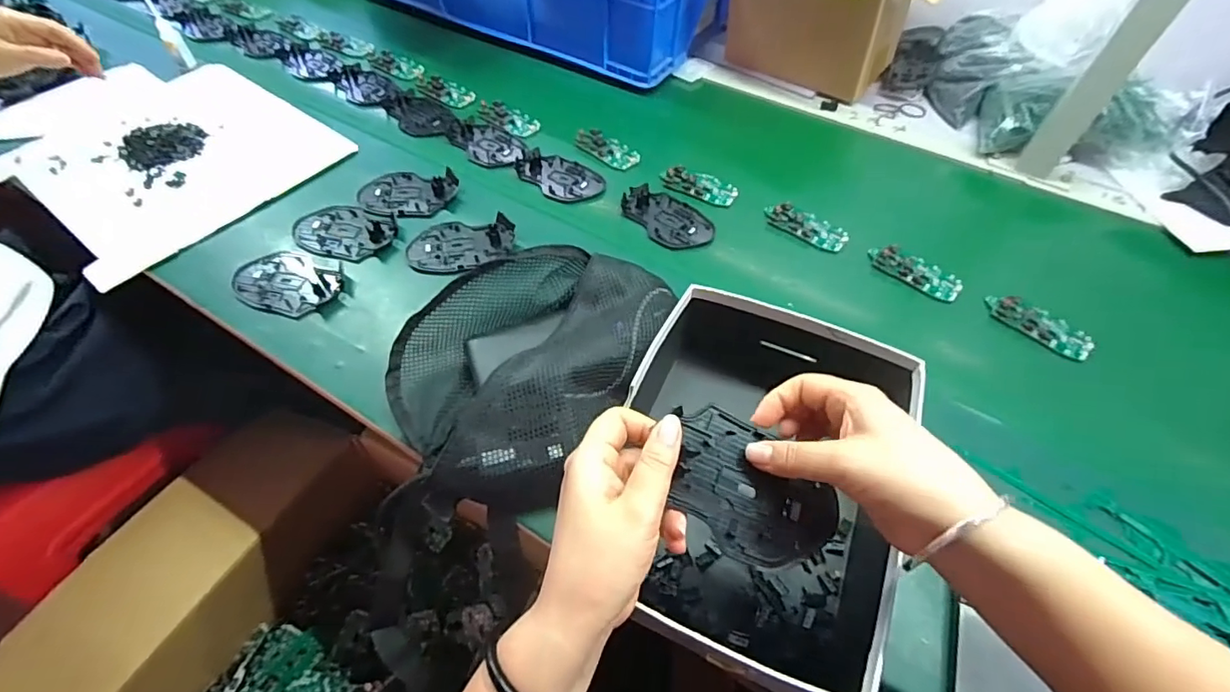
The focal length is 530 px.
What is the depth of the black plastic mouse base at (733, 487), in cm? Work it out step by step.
Endpoints: (672, 412), (826, 543)
True span ≈ 12.0 cm
Span in the image = sqrt((826 - 672)^2 + (543 - 412)^2) = 202 px
Depth = focal length * true span / span in the image = 530 * 12.0 / 202 = 31.5 cm
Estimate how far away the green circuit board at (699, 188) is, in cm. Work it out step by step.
Endpoints: (664, 172), (735, 199)
True span ≈ 9.5 cm
Span in the image = sqrt((735 - 664)^2 + (199 - 172)^2) = 76 px
Depth = focal length * true span / span in the image = 530 * 9.5 / 76 = 66.2 cm
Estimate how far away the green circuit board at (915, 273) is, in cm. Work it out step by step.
Endpoints: (870, 250), (959, 295)
True span ≈ 10.9 cm
Span in the image = sqrt((959 - 870)^2 + (295 - 250)^2) = 100 px
Depth = focal length * true span / span in the image = 530 * 10.9 / 100 = 57.8 cm
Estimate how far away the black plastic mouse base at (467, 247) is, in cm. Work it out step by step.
Endpoints: (405, 256), (515, 236)
True span ≈ 12.3 cm
Span in the image = sqrt((515 - 405)^2 + (256 - 236)^2) = 112 px
Depth = focal length * true span / span in the image = 530 * 12.3 / 112 = 58.2 cm
